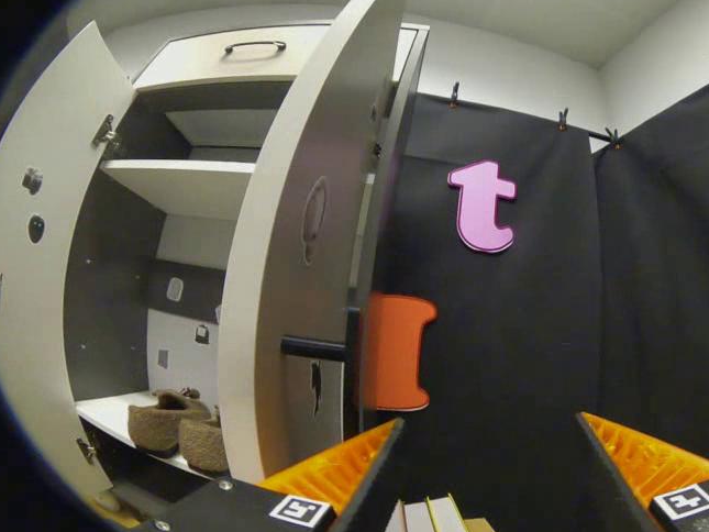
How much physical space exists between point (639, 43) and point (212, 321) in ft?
7.245

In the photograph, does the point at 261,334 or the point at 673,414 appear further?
the point at 673,414

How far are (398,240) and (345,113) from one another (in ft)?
2.119

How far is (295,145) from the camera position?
0.140m

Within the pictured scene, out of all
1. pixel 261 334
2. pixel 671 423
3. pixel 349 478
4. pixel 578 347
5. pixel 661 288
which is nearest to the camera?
pixel 349 478

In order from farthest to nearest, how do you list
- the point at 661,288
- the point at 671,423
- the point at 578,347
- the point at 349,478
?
the point at 578,347 > the point at 661,288 > the point at 671,423 > the point at 349,478

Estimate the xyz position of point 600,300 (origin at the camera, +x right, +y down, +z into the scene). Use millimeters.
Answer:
(609, 108, 719)

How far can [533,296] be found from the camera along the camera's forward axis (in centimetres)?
76.0

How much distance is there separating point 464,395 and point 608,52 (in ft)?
7.098

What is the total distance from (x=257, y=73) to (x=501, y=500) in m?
1.088

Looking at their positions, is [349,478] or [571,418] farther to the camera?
[571,418]

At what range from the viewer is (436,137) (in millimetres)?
912

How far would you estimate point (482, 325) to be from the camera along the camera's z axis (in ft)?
2.518

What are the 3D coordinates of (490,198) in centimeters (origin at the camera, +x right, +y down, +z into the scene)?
(34.8, -20.2, 84.6)

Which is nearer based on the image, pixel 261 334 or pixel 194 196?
pixel 261 334

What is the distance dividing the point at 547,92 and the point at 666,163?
1096 millimetres

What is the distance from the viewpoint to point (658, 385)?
50.8 centimetres

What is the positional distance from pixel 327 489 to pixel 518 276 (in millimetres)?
801

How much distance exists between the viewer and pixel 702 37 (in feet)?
1.821

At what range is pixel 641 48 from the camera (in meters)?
0.984

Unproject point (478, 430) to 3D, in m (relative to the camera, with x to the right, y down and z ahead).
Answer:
(0.253, 0.438, 0.696)

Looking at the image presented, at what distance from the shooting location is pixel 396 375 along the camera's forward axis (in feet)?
2.537

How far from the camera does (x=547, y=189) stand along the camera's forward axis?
824 millimetres
